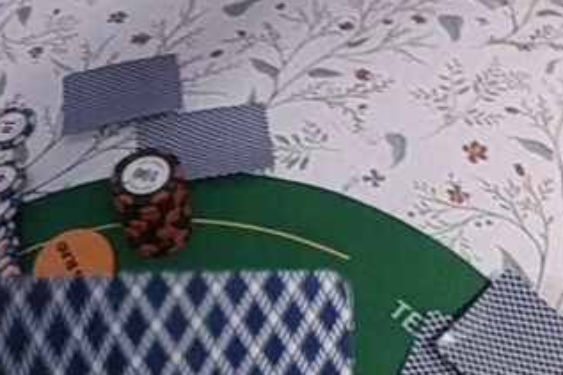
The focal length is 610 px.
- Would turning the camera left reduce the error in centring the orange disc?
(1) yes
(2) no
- 1
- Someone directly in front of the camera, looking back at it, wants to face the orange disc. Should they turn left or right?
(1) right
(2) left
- 1
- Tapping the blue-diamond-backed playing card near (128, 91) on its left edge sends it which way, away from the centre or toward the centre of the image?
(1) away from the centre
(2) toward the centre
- 2
